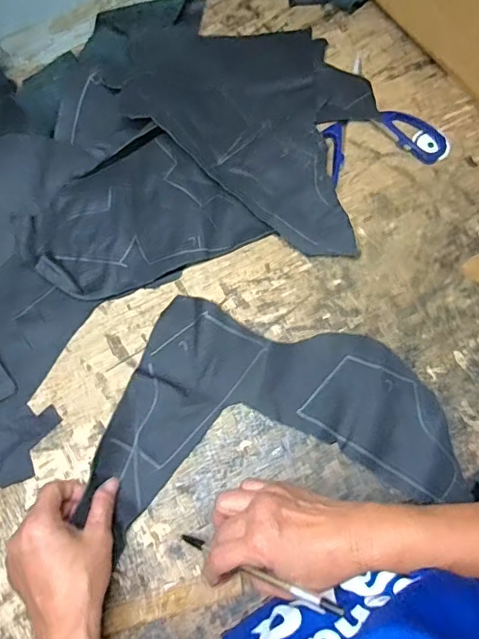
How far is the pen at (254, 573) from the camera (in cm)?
36.5
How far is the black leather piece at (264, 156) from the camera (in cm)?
52.7
